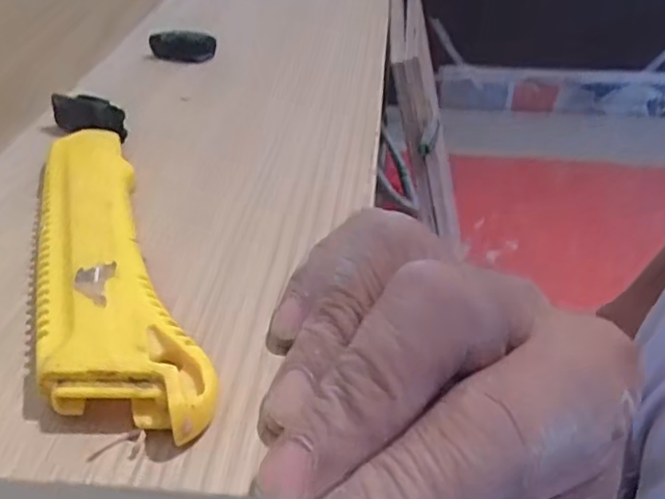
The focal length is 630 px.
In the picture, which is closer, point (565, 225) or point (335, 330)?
point (335, 330)

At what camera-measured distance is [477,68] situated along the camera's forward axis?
6.574ft

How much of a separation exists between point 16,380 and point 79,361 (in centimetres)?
2.4

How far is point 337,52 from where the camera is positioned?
536 millimetres

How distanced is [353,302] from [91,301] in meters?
0.06

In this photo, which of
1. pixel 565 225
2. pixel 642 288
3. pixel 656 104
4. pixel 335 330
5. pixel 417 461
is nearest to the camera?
pixel 417 461

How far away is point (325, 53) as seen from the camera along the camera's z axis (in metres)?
0.54

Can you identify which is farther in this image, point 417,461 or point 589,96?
point 589,96

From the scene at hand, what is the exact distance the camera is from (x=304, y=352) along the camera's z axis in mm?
137

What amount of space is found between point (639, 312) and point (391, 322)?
24.6cm

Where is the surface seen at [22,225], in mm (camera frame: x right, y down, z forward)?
(-98, -8, 201)

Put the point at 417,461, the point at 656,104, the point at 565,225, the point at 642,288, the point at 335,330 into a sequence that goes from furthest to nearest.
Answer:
the point at 656,104 → the point at 565,225 → the point at 642,288 → the point at 335,330 → the point at 417,461

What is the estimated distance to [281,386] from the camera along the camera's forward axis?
0.445 ft

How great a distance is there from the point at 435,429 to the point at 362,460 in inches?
0.58

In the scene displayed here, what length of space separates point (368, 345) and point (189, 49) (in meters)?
0.23

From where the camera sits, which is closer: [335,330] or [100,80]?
[335,330]

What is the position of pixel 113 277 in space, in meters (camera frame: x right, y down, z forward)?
(-0.055, 0.007, 0.160)

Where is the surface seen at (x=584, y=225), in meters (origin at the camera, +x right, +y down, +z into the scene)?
(0.652, -0.061, 1.640)

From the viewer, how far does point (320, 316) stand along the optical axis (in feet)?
0.46

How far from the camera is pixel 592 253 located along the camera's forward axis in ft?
5.16

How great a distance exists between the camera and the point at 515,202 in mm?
1675

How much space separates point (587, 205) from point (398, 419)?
1.72m

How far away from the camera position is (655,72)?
1872 millimetres
